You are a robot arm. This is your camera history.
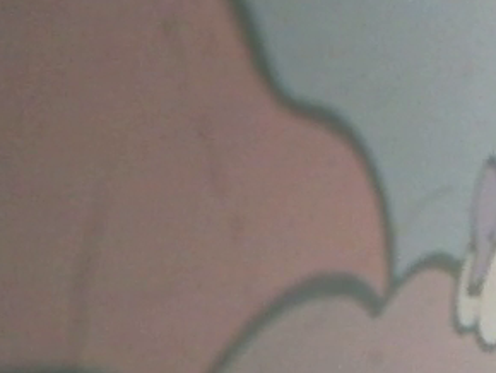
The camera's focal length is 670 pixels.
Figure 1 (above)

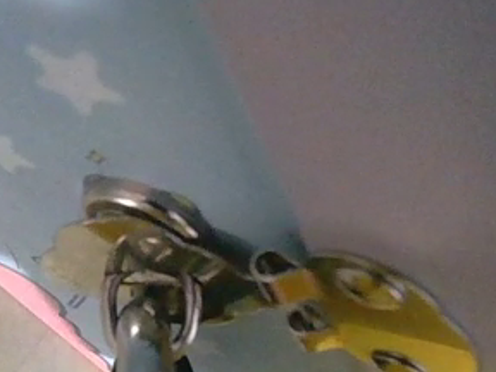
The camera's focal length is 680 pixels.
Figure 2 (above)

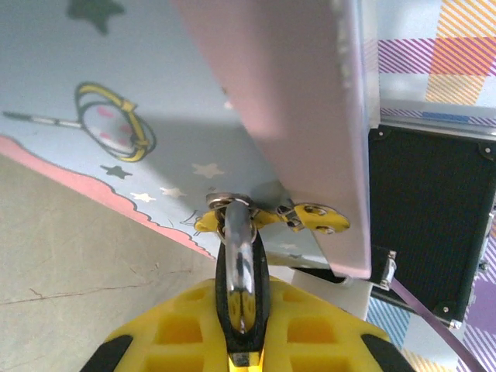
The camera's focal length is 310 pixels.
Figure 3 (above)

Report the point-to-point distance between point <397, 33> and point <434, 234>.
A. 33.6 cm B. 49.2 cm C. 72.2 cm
A
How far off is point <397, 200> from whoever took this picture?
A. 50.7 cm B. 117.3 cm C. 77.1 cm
A
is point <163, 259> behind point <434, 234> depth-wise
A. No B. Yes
A
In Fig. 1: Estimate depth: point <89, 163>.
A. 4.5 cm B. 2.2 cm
A
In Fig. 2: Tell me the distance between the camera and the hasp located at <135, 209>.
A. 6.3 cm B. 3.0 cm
A
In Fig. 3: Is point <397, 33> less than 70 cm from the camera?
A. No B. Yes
B
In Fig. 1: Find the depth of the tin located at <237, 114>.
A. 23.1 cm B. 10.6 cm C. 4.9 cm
C
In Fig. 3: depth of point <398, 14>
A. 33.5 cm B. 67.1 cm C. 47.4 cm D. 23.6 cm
C
